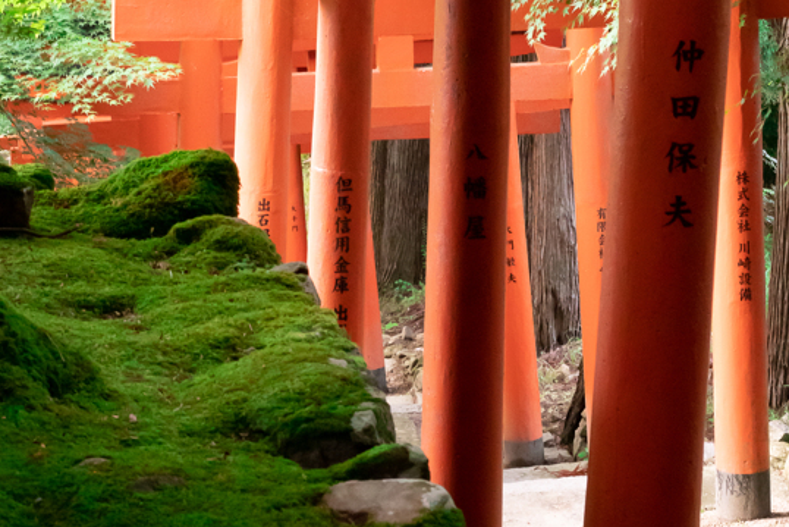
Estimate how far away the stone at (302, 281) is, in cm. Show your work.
Edge pixels: (272, 267), (319, 304)
Physical size ≈ 25.0 cm
Apparent size = √((319 − 272)² + (304 − 267)²) = 60 px
Focal length ≈ 1270 px
Distance = focal length × physical size / apparent size = 1270 × 25.0 / 60 = 529.2 cm
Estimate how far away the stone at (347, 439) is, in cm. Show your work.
Edge pixels: (284, 455), (390, 411)
Physical size ≈ 32.3 cm
Apparent size = √((390 − 284)² + (455 − 411)²) = 115 px
Distance = focal length × physical size / apparent size = 1270 × 32.3 / 115 = 356.7 cm
